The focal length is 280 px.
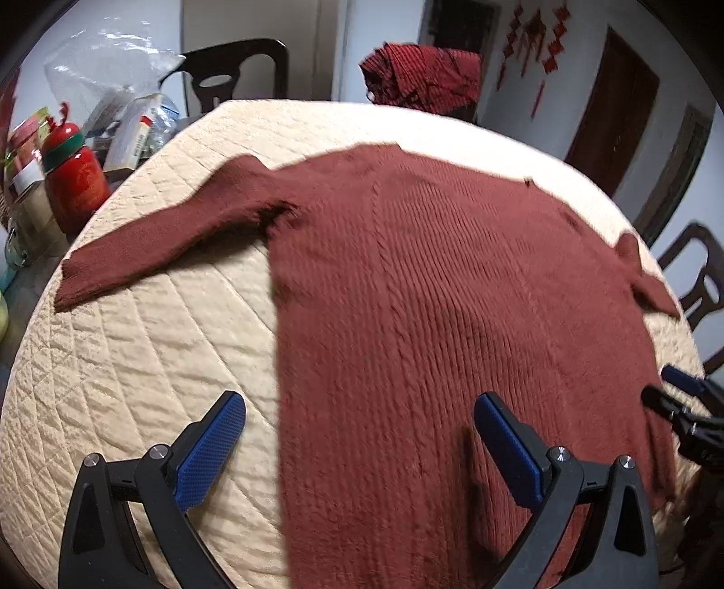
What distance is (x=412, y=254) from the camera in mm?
174

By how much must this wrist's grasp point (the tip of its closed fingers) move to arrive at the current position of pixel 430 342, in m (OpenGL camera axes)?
(0.036, 0.019, -0.005)

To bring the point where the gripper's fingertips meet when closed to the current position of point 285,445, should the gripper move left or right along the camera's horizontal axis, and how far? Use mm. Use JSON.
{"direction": "left", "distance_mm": 29}

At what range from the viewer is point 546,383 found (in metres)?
0.13

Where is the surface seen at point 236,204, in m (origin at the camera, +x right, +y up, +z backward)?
(-0.081, 0.071, -0.163)

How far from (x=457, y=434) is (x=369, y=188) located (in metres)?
0.20

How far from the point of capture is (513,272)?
0.18 meters

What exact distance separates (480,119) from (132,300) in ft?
12.68

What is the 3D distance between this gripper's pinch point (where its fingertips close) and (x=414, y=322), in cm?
4.3

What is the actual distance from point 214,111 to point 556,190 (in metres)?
0.65

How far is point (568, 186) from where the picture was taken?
36.9cm

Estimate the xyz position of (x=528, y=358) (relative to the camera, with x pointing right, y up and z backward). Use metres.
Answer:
(0.098, -0.027, -0.136)

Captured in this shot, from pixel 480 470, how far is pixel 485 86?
3855 mm

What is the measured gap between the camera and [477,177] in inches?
10.96

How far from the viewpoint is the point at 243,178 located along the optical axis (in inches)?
7.08

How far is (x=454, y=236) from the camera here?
19.5cm

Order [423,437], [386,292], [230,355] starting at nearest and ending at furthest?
[423,437] → [230,355] → [386,292]

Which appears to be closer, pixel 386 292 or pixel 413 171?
pixel 386 292

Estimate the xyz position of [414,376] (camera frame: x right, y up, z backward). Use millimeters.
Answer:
(27, -30, -125)

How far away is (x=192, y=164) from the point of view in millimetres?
252

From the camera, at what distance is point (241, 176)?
0.592 ft

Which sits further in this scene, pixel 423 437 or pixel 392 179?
pixel 392 179

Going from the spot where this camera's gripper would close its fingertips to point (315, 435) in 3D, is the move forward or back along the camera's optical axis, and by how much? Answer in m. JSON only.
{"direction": "back", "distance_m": 0.025}

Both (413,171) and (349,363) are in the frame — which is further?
(413,171)

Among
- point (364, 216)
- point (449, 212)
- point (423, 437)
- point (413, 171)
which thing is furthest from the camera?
point (413, 171)

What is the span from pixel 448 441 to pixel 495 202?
0.24 metres

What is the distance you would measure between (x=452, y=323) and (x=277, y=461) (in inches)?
4.32
